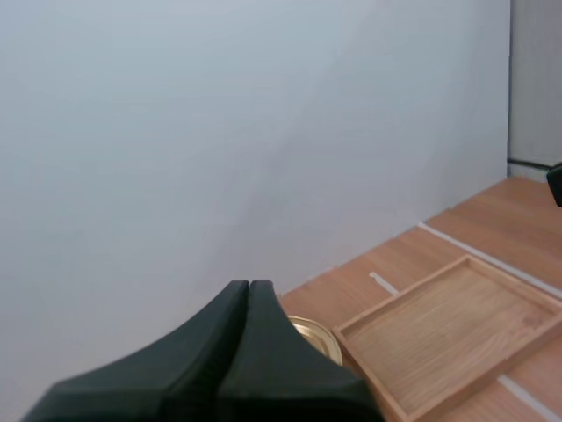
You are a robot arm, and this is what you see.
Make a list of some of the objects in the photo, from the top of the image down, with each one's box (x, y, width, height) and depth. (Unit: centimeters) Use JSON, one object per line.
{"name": "wooden tray", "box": [334, 256, 228, 166], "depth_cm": 44.2}
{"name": "gold metal plate", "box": [288, 316, 54, 50], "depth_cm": 42.9}

